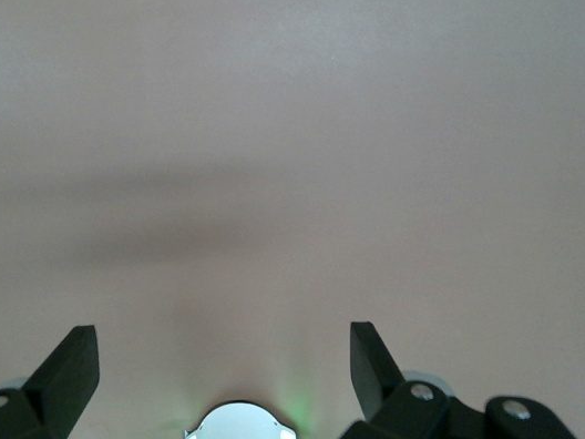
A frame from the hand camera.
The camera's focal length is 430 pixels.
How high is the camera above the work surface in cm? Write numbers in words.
Sixty-three centimetres.
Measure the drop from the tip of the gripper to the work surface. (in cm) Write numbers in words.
Forty-eight centimetres.
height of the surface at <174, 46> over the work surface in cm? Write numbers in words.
Zero centimetres.
